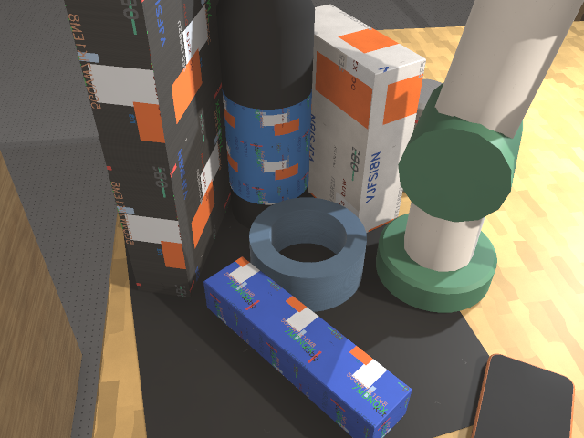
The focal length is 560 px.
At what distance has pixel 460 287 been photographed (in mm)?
521

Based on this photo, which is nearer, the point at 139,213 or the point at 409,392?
the point at 409,392

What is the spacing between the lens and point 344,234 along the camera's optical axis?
0.57m

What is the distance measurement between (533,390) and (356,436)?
158 millimetres

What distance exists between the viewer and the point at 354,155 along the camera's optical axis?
0.56m

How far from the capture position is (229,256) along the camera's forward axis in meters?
0.60

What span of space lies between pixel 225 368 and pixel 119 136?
215 millimetres

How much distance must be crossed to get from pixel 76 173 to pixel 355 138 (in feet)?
5.97

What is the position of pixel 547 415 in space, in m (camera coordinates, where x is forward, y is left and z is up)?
(0.453, -0.209, -0.160)

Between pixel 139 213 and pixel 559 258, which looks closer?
pixel 139 213

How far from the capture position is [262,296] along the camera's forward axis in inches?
19.97

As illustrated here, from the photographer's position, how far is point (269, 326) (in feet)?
1.58

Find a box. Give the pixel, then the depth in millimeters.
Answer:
(307, 351), 463 millimeters

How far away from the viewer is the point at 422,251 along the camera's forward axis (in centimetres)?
53.0

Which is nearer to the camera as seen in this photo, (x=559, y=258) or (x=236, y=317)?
(x=236, y=317)

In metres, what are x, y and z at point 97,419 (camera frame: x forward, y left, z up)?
(0.460, 0.157, -0.161)

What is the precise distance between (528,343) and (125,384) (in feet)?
1.19

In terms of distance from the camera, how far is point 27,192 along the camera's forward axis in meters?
2.06
